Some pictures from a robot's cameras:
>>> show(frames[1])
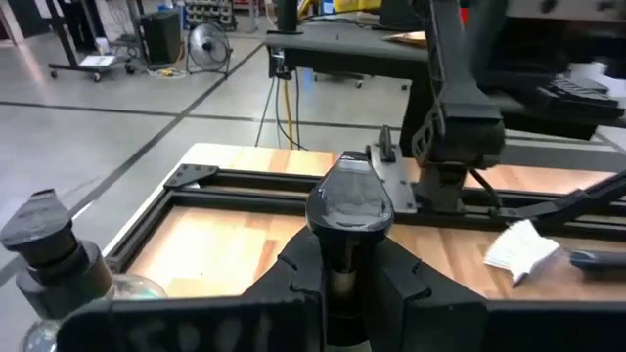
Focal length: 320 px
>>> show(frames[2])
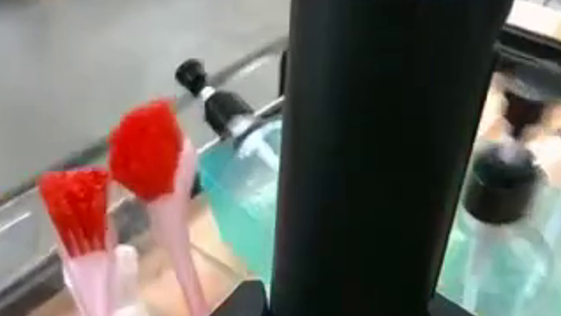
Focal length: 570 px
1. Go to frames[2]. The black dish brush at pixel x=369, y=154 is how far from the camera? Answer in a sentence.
In camera coordinates, the black dish brush at pixel x=369, y=154 has a depth of 7.2 cm.
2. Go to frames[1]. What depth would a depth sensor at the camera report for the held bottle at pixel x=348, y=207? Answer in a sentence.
Measured from the camera, the held bottle at pixel x=348, y=207 is 8.5 cm away.
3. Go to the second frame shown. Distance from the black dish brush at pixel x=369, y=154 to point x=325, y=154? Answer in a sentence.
A straight line from point x=325, y=154 to the black dish brush at pixel x=369, y=154 would be 0.6 cm long.
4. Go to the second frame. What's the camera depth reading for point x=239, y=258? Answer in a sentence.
Point x=239, y=258 appears at a camera distance of 42.8 cm.
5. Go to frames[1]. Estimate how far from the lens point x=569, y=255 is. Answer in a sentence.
The depth of point x=569, y=255 is 36.9 cm.
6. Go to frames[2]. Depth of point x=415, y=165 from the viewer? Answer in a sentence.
Point x=415, y=165 has a depth from the camera of 7.3 cm.
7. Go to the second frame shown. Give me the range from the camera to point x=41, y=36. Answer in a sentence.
Along the camera's viewing axis, point x=41, y=36 is 278.0 cm out.
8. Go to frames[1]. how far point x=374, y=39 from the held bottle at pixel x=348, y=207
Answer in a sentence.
The real-world distance between point x=374, y=39 and the held bottle at pixel x=348, y=207 is approximately 72.0 cm.
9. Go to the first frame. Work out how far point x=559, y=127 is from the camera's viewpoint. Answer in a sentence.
Point x=559, y=127 sits 61.8 cm from the camera.
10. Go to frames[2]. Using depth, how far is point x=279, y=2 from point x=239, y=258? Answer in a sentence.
From point x=279, y=2 to point x=239, y=258 it is 265.9 cm.
